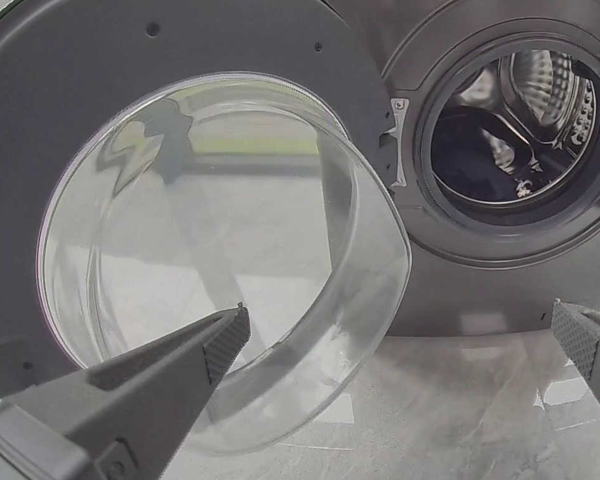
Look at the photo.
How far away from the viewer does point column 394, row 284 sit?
12.0 inches.

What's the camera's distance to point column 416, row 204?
18.5 inches.

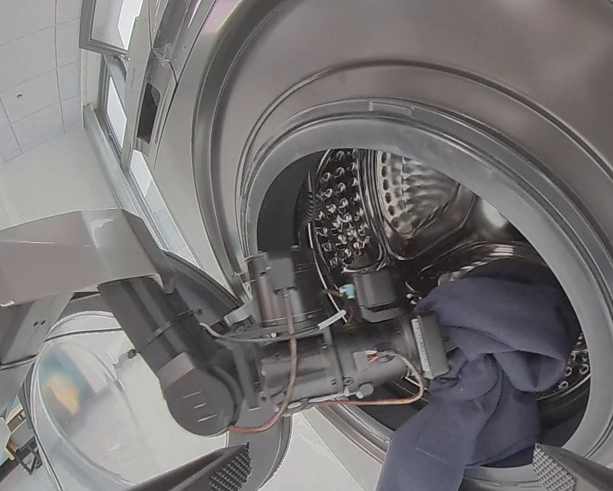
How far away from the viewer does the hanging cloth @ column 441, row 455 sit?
7.8 inches.

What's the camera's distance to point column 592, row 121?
2.7 inches.

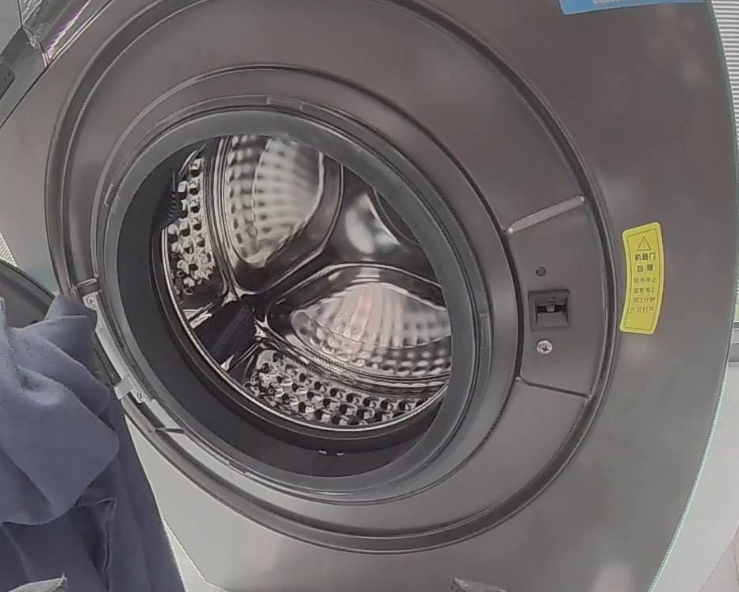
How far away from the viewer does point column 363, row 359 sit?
23.4 inches.

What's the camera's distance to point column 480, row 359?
9.8 inches.

